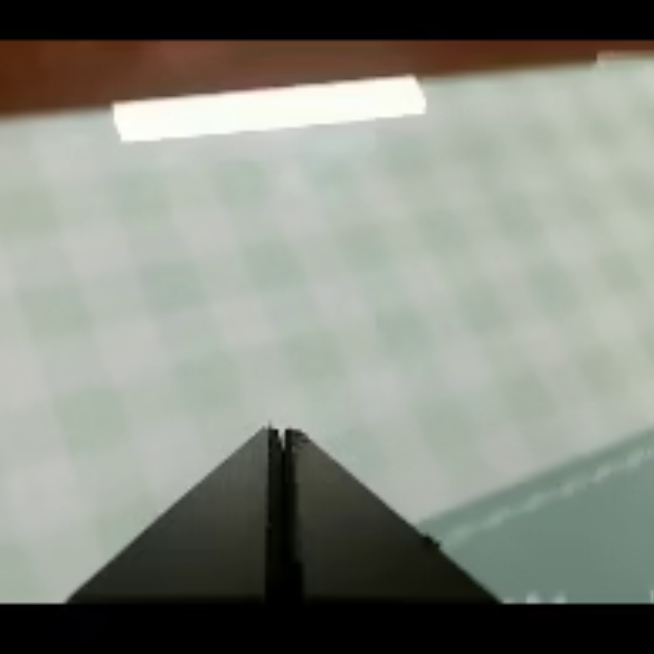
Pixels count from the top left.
Estimate the distance between the camera and pixel <65, 169>. Answer in centimeters. 57.1 cm
What distance is pixel <253, 92> from the camera at? Answer in centimeters. 66.2 cm
Pixel <444, 370> and pixel <427, 145>: which is further from the camera? pixel <427, 145>
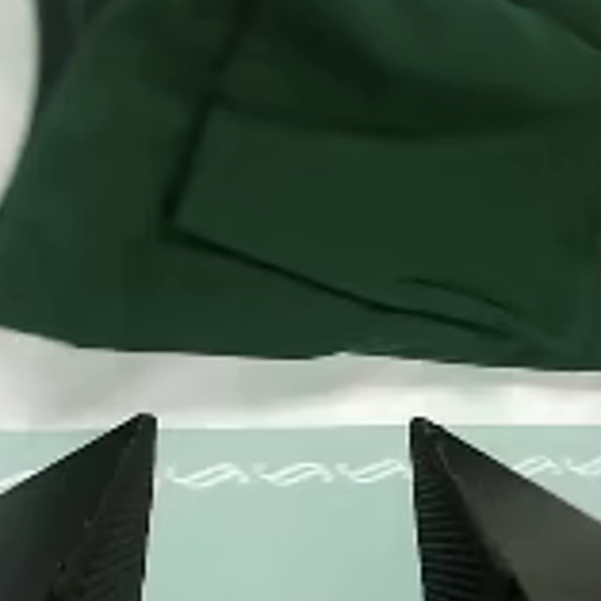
Estimate the distance between the camera and pixel <426, 361>. Answer in centimeters. 38.3 cm
What distance is pixel <507, 411> from the camera at? Answer in centimeters. 39.4 cm
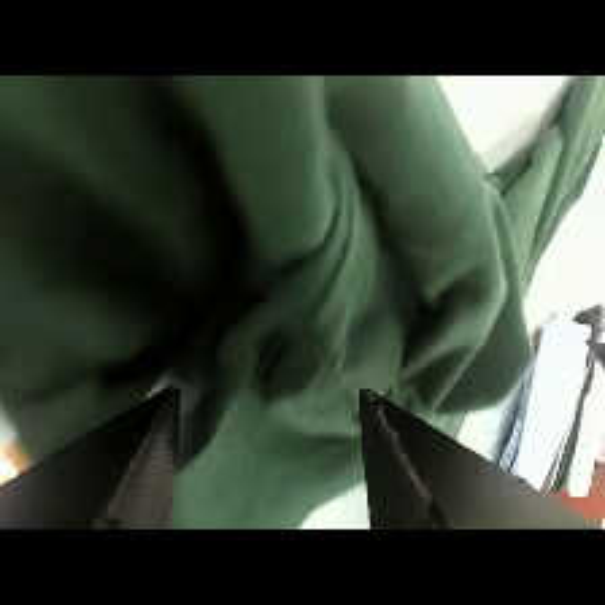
Estimate the distance between the camera and pixel <541, 295>. Answer in centimeters. 61.4 cm
What distance is pixel <492, 430> from the camera at? Answer in centimeters. 64.3 cm
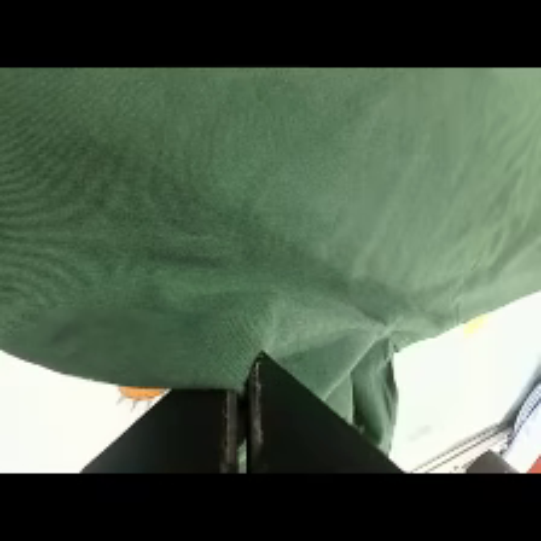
Estimate the distance between the camera and pixel <503, 341>. Answer in centimeters. 52.4 cm
What distance is pixel <498, 421> from the camera at? Answer in centimeters. 68.0 cm
